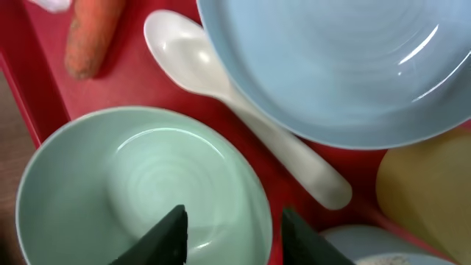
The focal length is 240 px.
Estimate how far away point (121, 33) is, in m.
0.139
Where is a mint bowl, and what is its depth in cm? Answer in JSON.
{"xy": [87, 183], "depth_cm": 13.1}
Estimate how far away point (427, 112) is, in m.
0.137
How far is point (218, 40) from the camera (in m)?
0.124
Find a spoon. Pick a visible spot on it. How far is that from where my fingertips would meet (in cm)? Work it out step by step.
Where the fingertips would meet: at (233, 217), depth ≈ 9.5 cm
Spoon: at (243, 114), depth ≈ 13.7 cm
Ahead = object depth − fingertip depth = 13.7 − 9.5 = 4.2 cm
Right of the fingertips ≈ 0.5 cm
Down from the fingertips ≈ -4.4 cm
Distance = √(ahead² + right² + down²) = √(4.2² + 0.5² + (-4.4)²) = 6.1 cm
